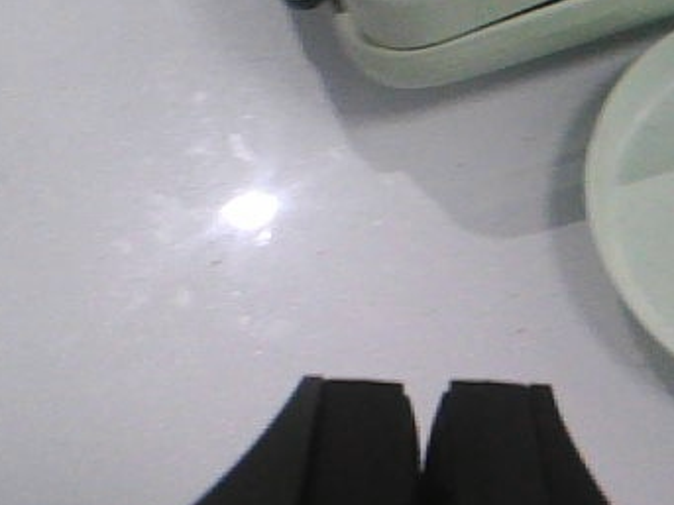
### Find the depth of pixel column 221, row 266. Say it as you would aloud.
forty centimetres

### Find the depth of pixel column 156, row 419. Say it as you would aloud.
thirty-eight centimetres

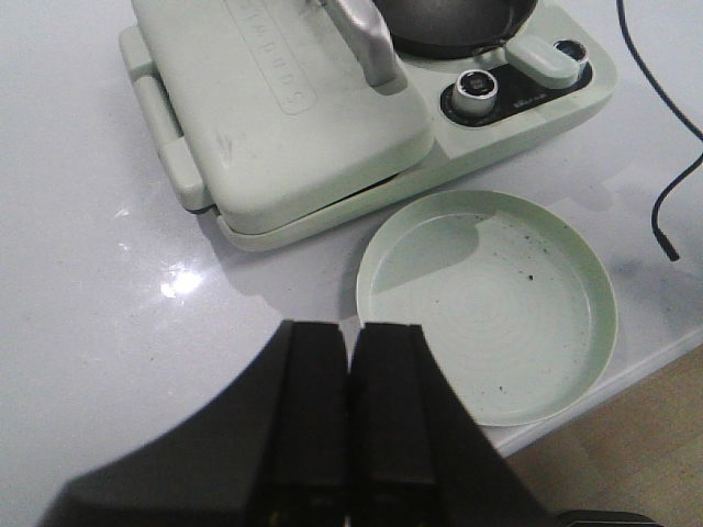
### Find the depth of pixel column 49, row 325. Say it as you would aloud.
forty-one centimetres

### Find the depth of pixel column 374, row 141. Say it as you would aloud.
thirty-six centimetres

